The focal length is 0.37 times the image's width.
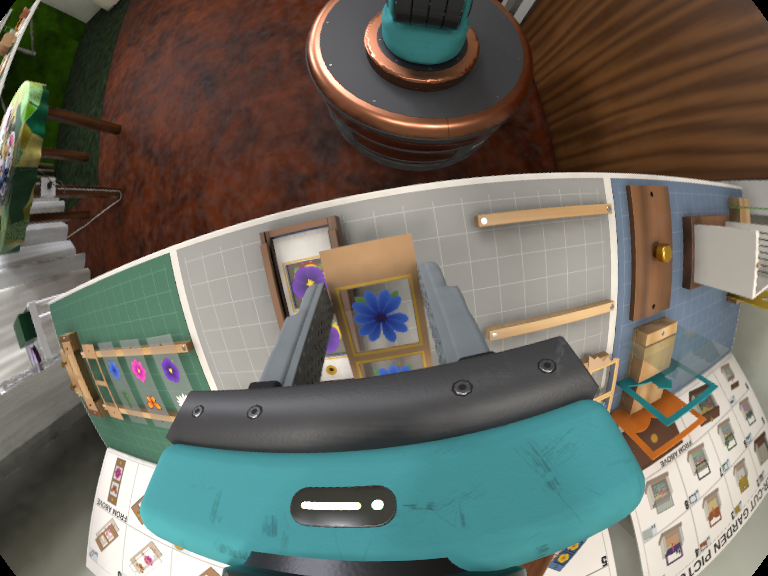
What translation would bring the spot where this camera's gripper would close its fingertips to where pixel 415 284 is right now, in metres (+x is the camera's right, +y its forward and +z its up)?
(0.022, -0.001, 0.002)

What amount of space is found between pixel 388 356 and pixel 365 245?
6.7 cm

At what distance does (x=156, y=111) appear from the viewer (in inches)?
35.63

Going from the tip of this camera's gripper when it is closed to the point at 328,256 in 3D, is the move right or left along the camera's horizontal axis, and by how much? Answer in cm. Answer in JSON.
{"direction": "left", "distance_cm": 2.4}

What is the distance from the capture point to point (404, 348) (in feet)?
0.538

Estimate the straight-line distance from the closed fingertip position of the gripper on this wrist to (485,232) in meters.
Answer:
0.128

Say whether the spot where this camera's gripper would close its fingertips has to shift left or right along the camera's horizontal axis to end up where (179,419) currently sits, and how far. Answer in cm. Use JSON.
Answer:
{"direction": "left", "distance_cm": 5.3}

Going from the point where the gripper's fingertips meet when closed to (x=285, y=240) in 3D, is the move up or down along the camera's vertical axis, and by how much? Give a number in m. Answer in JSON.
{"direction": "up", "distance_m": 0.040}

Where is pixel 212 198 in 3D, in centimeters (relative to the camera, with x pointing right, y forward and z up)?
(-72.7, 100.1, 38.0)

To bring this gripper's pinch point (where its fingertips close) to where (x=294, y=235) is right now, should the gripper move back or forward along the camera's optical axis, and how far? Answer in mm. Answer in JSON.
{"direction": "forward", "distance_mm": 70}

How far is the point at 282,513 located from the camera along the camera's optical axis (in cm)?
3.7

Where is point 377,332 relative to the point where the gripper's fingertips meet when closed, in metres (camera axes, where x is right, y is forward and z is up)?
(0.002, 0.009, -0.025)

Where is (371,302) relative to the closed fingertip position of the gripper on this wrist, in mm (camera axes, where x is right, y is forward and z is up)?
(-2, 3, -8)

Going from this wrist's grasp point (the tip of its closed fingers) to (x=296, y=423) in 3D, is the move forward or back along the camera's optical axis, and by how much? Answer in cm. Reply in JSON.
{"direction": "back", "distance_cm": 9.6}

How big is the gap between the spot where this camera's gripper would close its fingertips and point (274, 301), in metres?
0.110

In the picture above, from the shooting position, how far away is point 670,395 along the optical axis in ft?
0.744

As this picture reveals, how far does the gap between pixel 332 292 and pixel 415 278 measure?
4.6 cm

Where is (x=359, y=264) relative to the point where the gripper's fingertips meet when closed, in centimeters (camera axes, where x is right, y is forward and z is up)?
(-0.8, -0.4, 1.3)

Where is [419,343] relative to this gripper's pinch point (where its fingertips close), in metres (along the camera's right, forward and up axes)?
(0.026, 0.010, -0.032)

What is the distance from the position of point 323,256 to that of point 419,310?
6.1 cm
